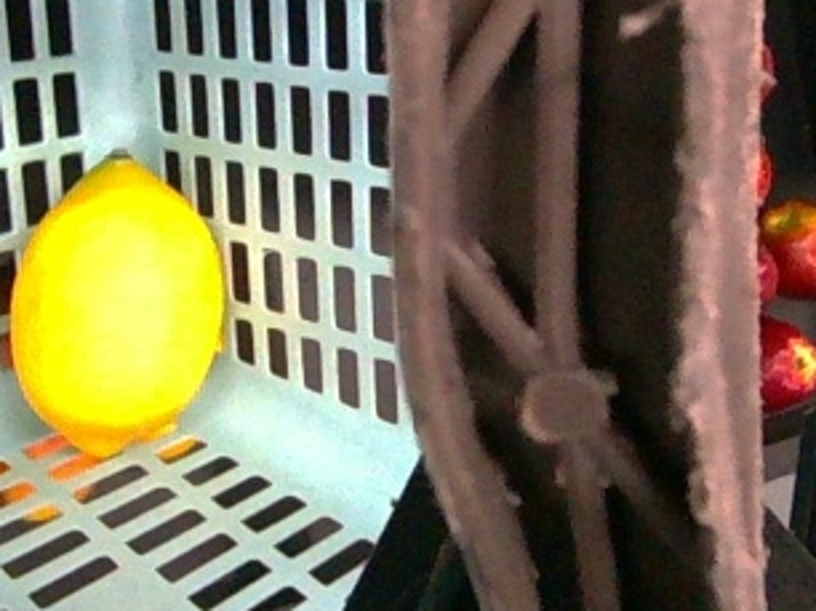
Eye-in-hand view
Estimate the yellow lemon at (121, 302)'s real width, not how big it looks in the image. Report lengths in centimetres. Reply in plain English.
The yellow lemon at (121, 302) measures 7.1cm across.
